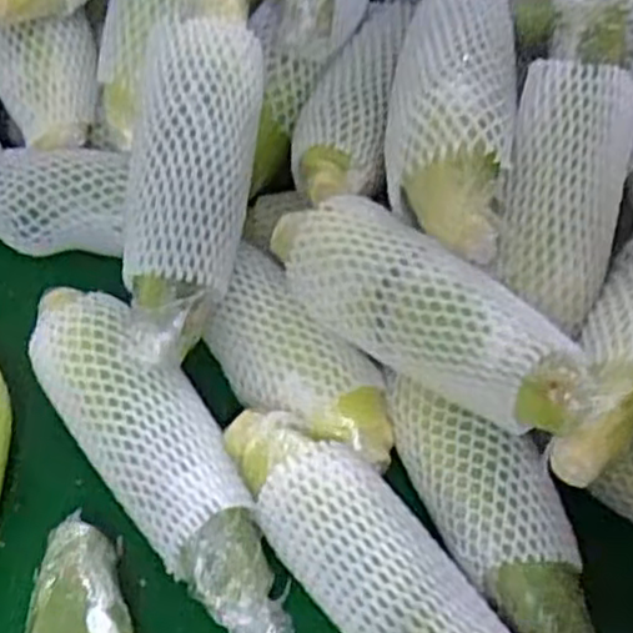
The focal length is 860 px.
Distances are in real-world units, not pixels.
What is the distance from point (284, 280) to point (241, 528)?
6.50 inches

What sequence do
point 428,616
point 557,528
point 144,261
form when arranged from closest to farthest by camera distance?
point 428,616 < point 557,528 < point 144,261

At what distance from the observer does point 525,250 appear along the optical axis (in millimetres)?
508

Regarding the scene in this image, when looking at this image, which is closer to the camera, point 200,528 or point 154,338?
point 200,528

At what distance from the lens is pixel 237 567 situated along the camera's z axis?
44.6 cm

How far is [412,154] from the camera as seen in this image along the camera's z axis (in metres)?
0.521

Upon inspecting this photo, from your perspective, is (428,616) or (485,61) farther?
(485,61)

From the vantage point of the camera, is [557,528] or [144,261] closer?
[557,528]

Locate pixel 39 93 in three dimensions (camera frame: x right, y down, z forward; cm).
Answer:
(-19.4, -15.1, 62.6)

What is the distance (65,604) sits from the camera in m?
0.407

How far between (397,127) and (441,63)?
0.045 meters

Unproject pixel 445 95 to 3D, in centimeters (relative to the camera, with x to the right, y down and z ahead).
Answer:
(7.3, -12.3, 53.1)

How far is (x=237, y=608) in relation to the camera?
0.439 m

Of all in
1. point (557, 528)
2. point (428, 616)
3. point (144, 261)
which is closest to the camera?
point (428, 616)

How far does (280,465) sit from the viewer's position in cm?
46.4

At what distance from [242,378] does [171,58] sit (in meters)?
0.199

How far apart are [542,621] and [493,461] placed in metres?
0.091

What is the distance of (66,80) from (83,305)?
7.36 inches

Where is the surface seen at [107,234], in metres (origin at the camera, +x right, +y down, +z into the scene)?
(-0.150, -0.055, 0.627)

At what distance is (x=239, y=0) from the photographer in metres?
0.601

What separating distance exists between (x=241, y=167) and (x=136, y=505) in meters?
0.212

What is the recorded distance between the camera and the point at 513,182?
1.709 ft

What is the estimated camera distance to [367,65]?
2.069 feet
